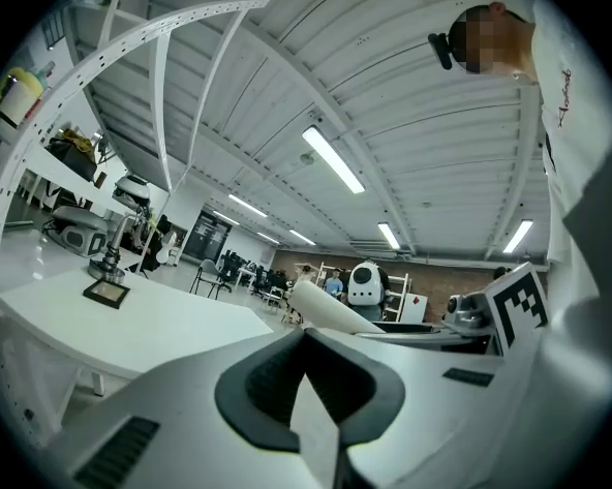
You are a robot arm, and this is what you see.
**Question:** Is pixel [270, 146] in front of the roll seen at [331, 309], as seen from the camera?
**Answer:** no

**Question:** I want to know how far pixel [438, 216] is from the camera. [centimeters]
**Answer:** About 249cm.

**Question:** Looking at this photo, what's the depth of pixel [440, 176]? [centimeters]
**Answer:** Depth: 172cm.

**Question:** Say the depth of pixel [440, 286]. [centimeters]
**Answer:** Roughly 335cm from the viewpoint.

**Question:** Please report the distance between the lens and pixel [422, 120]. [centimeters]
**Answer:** Close to 119cm.

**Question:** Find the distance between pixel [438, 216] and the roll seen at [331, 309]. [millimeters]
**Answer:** roughly 3520mm

